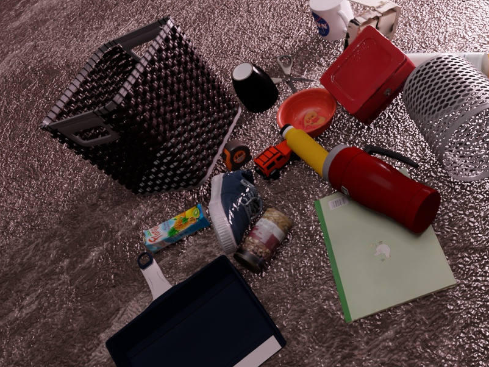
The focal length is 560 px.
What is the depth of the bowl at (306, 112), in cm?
115.8
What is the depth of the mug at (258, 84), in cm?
124.3
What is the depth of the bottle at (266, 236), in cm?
98.1
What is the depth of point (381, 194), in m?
0.910
